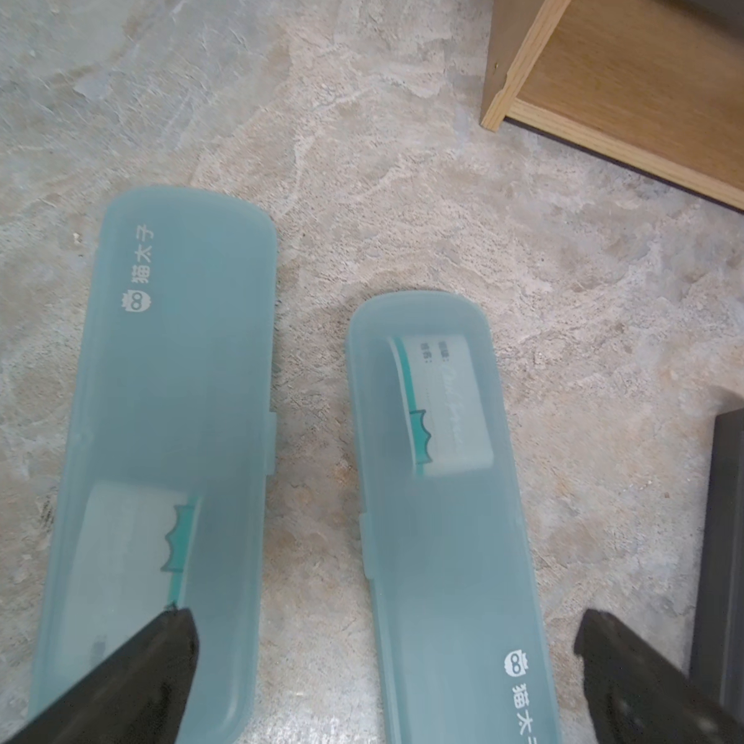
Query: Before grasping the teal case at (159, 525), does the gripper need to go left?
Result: Yes
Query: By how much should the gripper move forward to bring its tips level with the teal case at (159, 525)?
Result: Approximately 0.056m
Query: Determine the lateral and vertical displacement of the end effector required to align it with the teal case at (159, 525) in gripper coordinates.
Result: 0.087m to the left, 0.026m down
